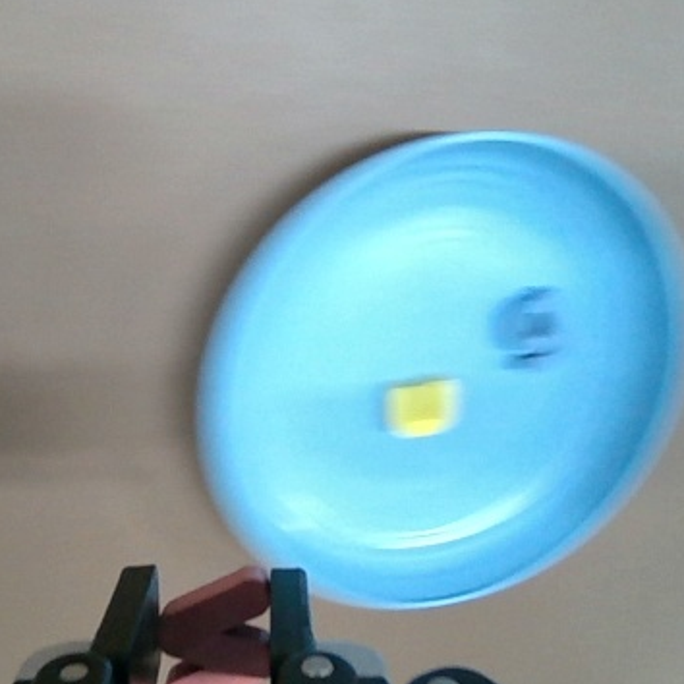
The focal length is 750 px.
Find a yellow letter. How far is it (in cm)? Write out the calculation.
Location: (424, 408)
Edge pixels: (422, 381), (422, 435)
Size in pixels = 435 - 381 = 54 px
Physical size ≈ 2.2 cm
Depth = focal length · physical size / size in pixels = 750 · 2.2 / 54 = 30.6 cm
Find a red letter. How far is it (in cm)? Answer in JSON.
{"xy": [230, 625], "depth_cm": 14.8}
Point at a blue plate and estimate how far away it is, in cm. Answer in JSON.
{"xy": [317, 292], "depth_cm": 27.8}
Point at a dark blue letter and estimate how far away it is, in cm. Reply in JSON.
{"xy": [528, 323], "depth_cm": 30.3}
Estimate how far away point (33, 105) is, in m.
0.24
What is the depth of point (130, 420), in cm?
28.4
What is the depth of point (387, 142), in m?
0.27
